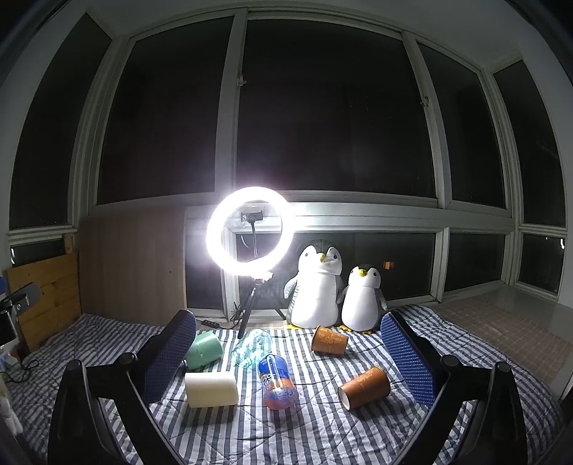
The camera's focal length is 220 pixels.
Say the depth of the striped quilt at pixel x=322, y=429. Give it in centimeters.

Maybe 28.8cm.

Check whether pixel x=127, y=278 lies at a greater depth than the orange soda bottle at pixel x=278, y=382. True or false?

true

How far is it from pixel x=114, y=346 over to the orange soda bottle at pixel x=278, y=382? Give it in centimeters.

Estimated: 53.0cm.

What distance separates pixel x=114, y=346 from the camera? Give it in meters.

Approximately 0.473m.

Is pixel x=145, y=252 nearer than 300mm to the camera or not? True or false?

false

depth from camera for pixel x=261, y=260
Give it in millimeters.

676mm, roughly.

